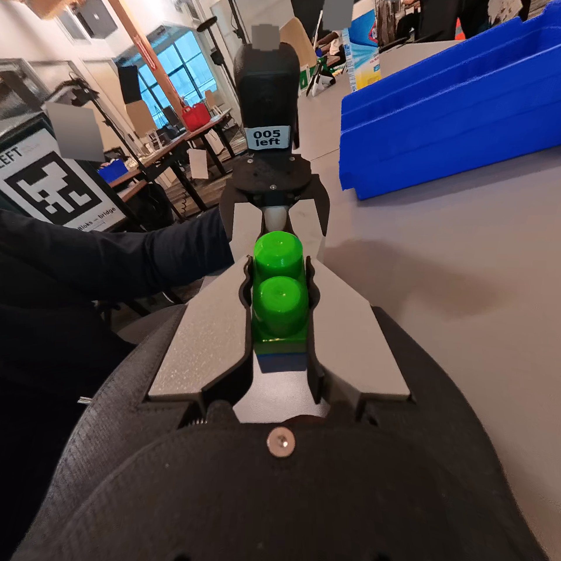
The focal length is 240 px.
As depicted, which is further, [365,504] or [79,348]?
[79,348]

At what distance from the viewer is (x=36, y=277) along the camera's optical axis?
0.32m

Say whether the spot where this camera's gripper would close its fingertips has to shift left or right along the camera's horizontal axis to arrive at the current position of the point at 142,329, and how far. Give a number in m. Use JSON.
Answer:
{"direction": "left", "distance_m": 0.335}

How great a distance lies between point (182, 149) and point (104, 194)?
2237mm

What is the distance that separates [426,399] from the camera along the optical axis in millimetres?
62

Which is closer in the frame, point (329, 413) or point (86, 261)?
point (329, 413)

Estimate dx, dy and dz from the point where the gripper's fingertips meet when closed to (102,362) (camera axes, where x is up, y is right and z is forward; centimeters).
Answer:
(-13.7, -26.4, 19.8)

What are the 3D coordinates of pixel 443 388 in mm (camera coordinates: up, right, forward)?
(-30, 45, 65)

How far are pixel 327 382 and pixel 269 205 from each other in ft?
0.61

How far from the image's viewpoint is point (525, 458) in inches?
4.84

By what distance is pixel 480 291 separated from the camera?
0.19 m

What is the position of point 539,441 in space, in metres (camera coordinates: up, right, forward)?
(-0.086, 0.138, 0.125)

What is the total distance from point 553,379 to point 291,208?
206 millimetres

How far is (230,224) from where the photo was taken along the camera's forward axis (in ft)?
0.65

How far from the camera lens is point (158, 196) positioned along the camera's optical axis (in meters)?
1.93

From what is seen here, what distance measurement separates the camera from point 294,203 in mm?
219

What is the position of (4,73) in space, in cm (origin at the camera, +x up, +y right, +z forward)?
(270.0, -360.0, 307.0)

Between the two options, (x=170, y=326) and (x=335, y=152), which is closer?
(x=170, y=326)

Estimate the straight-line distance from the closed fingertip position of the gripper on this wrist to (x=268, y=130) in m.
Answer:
0.12

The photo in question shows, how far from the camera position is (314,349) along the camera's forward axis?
7.5cm

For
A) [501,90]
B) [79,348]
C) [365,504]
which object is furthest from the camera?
[79,348]

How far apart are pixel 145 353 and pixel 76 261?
0.41 meters

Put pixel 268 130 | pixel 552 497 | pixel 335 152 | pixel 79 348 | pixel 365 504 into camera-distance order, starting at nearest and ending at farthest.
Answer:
pixel 365 504 < pixel 552 497 < pixel 268 130 < pixel 79 348 < pixel 335 152

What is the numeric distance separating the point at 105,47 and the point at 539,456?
7.07m

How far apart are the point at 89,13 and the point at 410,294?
6.77 meters

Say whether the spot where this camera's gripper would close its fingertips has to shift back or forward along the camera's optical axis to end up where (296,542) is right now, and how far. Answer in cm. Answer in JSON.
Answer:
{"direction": "back", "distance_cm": 11.5}

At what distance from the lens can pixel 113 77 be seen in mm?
4503
